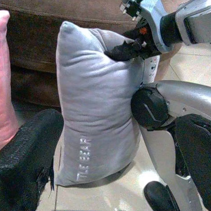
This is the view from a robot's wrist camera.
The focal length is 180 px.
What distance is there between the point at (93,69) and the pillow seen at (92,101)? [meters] 0.065 m
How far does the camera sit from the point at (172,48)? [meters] 0.310 m
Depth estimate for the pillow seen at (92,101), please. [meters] 0.376 m
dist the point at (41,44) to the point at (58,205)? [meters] 0.413 m
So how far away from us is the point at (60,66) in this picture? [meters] 0.358 m
